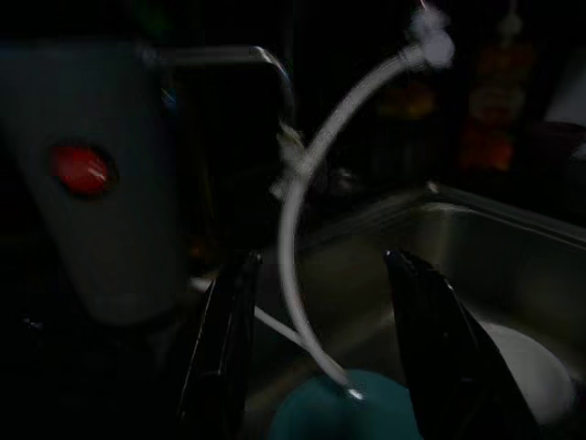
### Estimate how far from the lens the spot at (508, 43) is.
594 mm.

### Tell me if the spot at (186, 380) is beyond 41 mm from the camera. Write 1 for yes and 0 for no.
1

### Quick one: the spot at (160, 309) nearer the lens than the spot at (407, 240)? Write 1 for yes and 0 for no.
1

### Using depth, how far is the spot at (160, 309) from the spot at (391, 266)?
325 mm.

